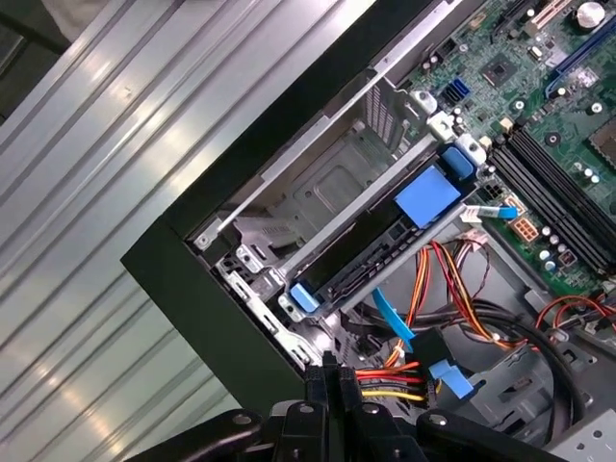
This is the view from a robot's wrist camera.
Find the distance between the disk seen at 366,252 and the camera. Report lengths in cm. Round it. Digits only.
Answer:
20
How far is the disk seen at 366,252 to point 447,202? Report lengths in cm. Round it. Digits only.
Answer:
5
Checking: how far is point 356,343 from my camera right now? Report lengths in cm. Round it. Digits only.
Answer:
30
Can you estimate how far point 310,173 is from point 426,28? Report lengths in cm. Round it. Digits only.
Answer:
19
